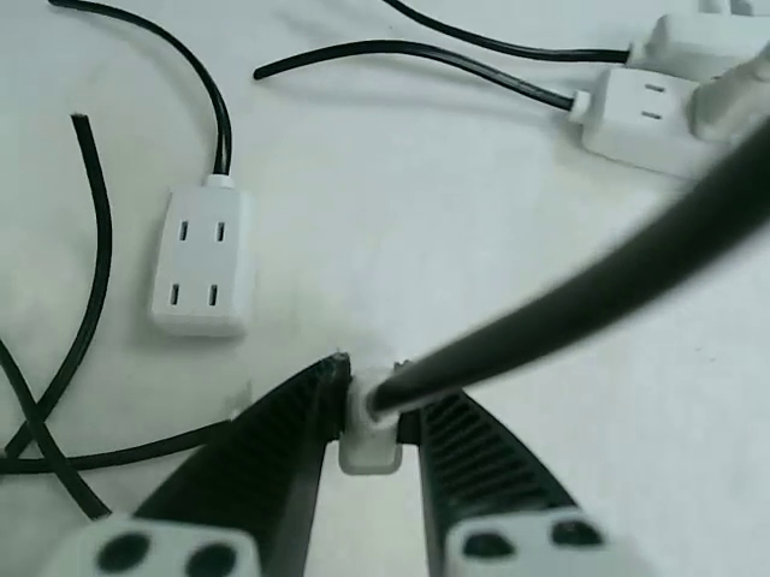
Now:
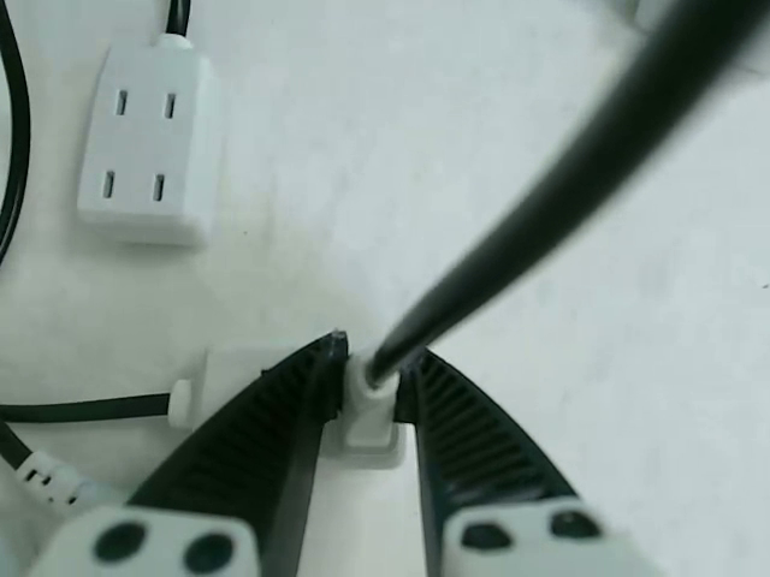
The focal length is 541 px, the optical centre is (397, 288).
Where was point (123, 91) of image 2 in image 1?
[184, 222]
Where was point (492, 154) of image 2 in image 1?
[476, 251]
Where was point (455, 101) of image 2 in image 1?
[443, 211]
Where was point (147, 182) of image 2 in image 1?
[204, 291]
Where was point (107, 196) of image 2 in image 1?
[173, 303]
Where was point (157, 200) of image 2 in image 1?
[211, 304]
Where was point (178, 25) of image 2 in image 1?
[222, 167]
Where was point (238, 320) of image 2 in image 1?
hidden
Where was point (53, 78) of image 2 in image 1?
[126, 209]
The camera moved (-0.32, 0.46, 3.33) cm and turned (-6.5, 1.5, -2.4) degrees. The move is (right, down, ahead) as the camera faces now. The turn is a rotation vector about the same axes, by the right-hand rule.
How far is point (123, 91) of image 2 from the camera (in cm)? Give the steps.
Match in image 1: (184, 222)
Lens distortion: small
Without the rotation = (184, 222) rotated by (6.5, -1.5, 2.4) degrees = (167, 148)
Shift in y = 148 − 91 = 57 px
Pixels from centre = 148 − 288 = -140 px
Depth = (focal length × move down − pixels from centre × move ahead) / shift = (541 × 0.46 − (-140) × 3.33) / 57 = (248.86 − (-466.2)) / 57 = 715.06 / 57 = 12.5 cm
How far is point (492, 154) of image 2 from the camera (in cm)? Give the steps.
Match in image 1: (476, 251)
Lens distortion: small
Without the rotation = (476, 251) rotated by (6.5, -1.5, 2.4) degrees = (465, 192)
Shift in y = 192 − 154 = 38 px
Pixels from centre = 192 − 288 = -96 px
Depth = (focal length × move down − pixels from centre × move ahead) / shift = (541 × 0.46 − (-96) × 3.33) / 38 = (248.86 − (-319.68)) / 38 = 568.54 / 38 = 15.0 cm
